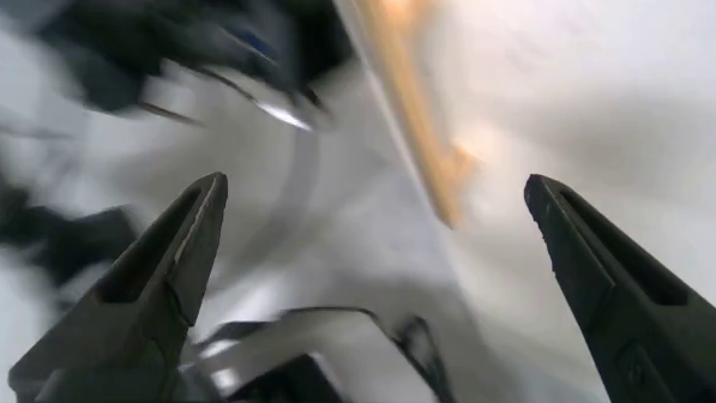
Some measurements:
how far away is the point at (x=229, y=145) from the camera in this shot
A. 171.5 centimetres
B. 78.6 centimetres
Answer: B
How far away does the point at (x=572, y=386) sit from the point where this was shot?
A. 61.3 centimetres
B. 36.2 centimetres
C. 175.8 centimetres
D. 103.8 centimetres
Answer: A
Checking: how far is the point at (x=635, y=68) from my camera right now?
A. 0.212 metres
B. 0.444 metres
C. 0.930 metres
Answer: A
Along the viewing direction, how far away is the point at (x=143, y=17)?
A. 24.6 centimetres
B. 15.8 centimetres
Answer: A
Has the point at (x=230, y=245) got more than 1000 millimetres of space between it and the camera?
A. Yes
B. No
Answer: B
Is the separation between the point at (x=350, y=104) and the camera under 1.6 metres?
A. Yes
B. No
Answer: A
